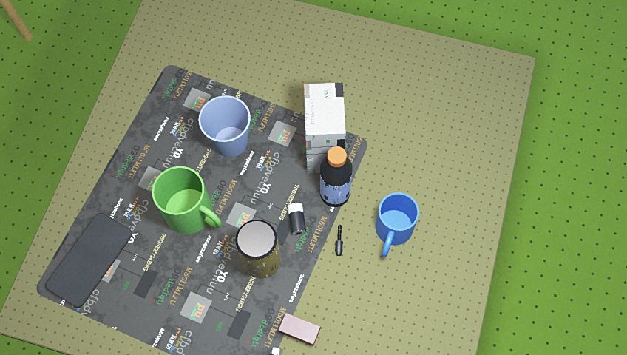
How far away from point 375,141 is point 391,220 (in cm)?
15.6

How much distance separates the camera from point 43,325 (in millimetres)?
1212

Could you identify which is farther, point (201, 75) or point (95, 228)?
point (201, 75)

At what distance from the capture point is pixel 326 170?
1.172 meters

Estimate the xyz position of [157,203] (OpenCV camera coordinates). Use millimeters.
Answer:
(-254, 43, 1185)

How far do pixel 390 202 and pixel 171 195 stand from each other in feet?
1.262

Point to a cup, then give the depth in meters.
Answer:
[225,124], 1.336 meters

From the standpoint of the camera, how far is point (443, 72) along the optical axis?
4.562ft

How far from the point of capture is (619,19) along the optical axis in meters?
2.294

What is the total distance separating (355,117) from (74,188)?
1.723ft

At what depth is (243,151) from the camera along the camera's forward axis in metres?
1.331

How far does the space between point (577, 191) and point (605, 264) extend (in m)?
0.220

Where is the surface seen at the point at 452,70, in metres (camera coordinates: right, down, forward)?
(0.266, -0.204, 1.392)

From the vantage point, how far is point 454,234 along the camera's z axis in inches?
49.87

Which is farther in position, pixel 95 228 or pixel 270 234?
pixel 95 228

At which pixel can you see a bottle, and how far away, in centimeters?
(336, 177), 117.3 centimeters

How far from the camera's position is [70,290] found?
4.023 feet

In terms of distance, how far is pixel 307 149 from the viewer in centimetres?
121.8

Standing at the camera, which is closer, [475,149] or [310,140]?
[310,140]
